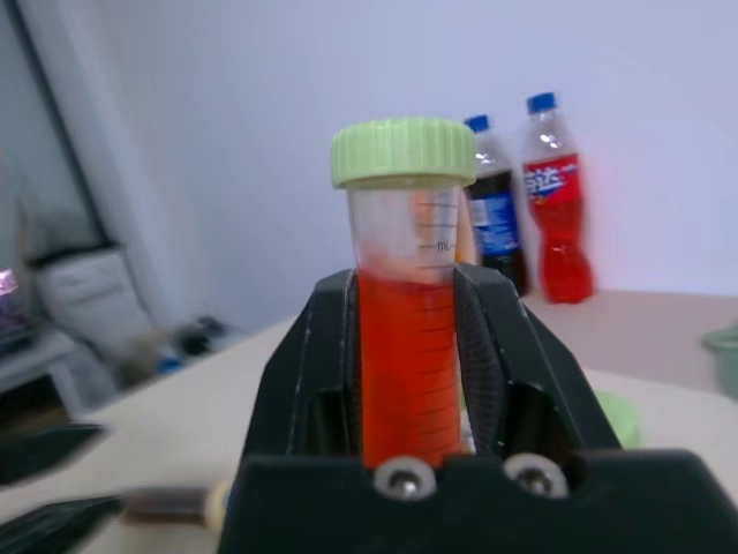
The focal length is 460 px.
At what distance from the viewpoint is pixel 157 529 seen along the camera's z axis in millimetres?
334

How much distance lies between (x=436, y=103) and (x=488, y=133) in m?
0.102

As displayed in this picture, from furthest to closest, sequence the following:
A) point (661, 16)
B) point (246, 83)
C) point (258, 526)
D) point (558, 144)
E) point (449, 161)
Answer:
point (246, 83) > point (558, 144) > point (661, 16) > point (449, 161) > point (258, 526)

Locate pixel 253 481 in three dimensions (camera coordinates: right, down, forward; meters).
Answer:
(-0.014, 0.026, 0.057)

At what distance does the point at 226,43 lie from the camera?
0.941m

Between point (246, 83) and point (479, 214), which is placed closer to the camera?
point (479, 214)

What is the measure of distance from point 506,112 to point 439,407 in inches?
21.52

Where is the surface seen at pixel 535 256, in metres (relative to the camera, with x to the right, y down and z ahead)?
(0.230, -0.025, 0.609)

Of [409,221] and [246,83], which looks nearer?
[409,221]

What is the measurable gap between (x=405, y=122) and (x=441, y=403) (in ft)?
0.198

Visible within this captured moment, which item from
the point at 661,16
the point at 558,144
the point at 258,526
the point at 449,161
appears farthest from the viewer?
the point at 558,144

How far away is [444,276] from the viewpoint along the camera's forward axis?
97mm

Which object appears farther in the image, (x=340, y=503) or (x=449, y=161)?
(x=449, y=161)

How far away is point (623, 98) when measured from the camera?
474 mm

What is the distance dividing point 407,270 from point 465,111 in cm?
57.4

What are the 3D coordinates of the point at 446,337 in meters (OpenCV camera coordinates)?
(0.018, 0.014, 0.100)

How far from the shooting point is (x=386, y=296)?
0.313 ft

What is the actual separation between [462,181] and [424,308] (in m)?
0.027

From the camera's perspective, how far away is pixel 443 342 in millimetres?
100

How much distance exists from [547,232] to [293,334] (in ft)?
1.744

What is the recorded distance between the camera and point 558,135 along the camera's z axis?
20.11 inches

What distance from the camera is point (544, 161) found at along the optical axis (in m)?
0.513

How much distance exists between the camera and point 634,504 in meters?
0.050
